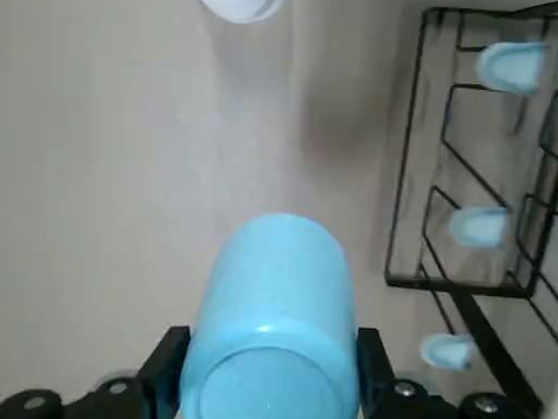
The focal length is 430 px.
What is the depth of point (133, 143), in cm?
36.0
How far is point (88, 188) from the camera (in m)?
0.375
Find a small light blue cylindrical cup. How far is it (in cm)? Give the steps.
Location: (270, 394)
Edges: (192, 338), (354, 338)
Span in pixels = 354 - 192 = 162 px
Actual span ≈ 5.2 cm
Depth = focal length * actual span / span in pixels = 430 * 5.2 / 162 = 13.8 cm
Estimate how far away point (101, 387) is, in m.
0.104
